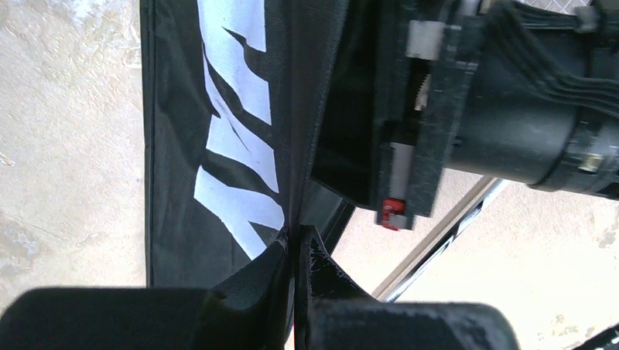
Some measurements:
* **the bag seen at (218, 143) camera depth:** 19 centimetres
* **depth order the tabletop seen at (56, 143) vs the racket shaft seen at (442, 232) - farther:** the racket shaft
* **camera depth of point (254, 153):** 19 centimetres
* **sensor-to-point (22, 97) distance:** 18 centimetres
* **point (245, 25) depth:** 17 centimetres
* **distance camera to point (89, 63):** 17 centimetres
